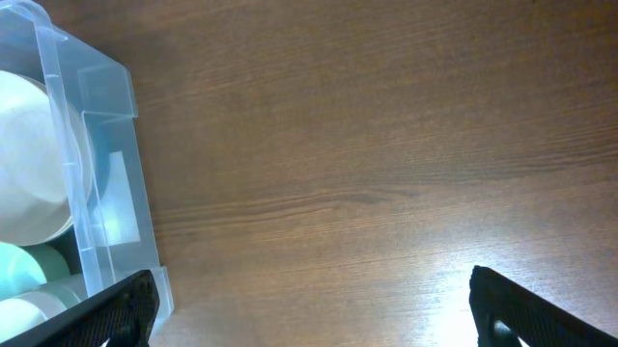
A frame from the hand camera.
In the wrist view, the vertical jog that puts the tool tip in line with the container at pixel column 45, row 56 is 50 millimetres up.
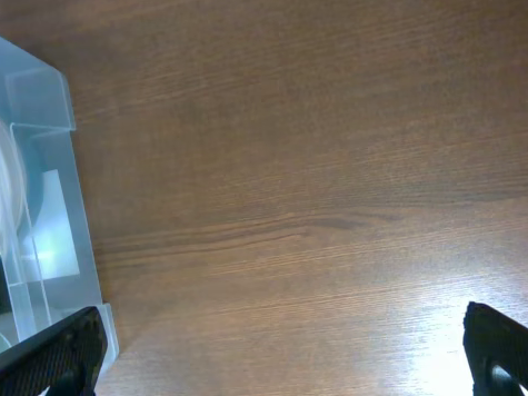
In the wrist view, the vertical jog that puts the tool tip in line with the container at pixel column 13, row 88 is 24 millimetres up.
